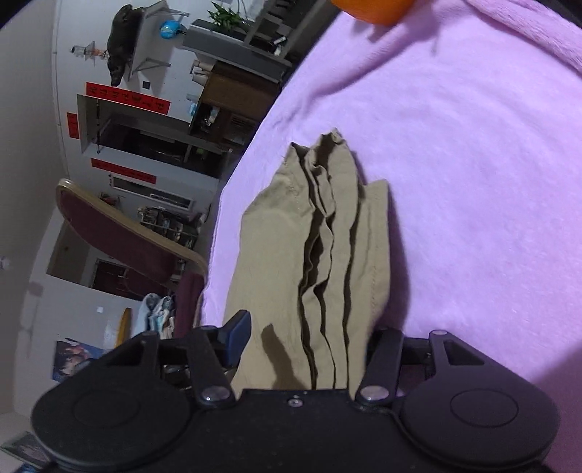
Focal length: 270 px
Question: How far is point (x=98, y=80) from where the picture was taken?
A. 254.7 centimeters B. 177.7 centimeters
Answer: B. 177.7 centimeters

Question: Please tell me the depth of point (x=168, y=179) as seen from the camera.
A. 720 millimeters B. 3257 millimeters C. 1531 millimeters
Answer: B. 3257 millimeters

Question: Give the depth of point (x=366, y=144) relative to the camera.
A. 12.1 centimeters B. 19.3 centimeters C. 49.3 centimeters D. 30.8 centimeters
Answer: B. 19.3 centimeters

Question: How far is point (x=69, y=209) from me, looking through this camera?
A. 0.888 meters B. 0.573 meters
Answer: B. 0.573 meters

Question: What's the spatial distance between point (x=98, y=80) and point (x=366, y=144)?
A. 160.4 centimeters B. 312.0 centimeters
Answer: B. 312.0 centimeters

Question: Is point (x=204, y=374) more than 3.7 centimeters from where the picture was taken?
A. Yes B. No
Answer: A. Yes

